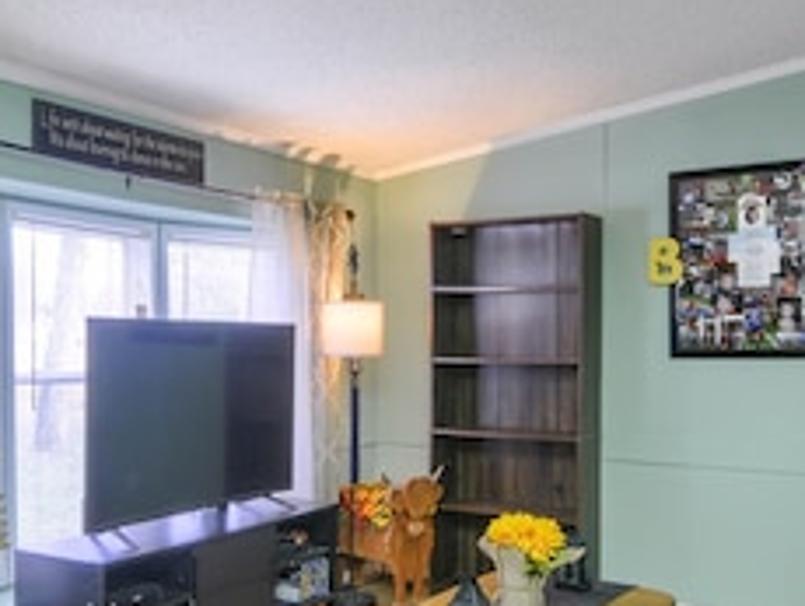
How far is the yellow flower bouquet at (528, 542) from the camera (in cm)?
302.9
